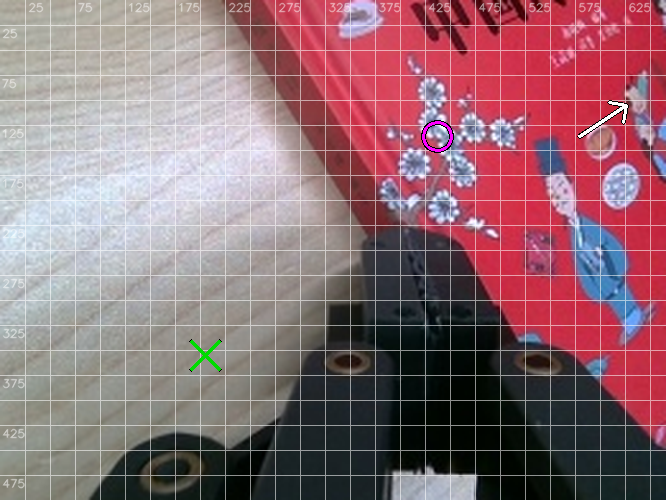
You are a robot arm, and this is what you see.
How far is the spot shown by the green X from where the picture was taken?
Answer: 9.2 cm
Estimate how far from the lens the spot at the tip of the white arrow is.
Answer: 14.2 cm
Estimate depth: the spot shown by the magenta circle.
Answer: 10.8 cm
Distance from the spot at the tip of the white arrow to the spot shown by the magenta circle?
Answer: 6.8 cm
